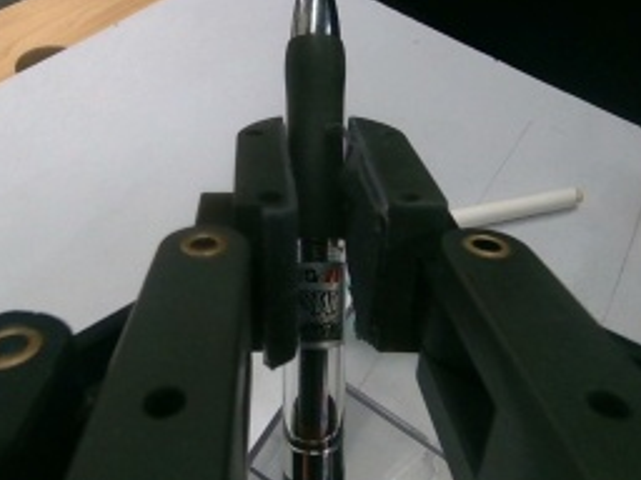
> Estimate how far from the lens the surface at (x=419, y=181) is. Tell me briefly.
The depth of the surface at (x=419, y=181) is 90 mm.
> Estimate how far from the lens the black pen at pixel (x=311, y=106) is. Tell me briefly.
The depth of the black pen at pixel (x=311, y=106) is 101 mm.
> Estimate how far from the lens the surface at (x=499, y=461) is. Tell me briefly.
The depth of the surface at (x=499, y=461) is 64 mm.
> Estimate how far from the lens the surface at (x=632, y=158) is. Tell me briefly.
The depth of the surface at (x=632, y=158) is 421 mm.
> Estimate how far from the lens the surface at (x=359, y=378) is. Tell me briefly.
The depth of the surface at (x=359, y=378) is 269 mm.
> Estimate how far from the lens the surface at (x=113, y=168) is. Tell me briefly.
The depth of the surface at (x=113, y=168) is 316 mm.
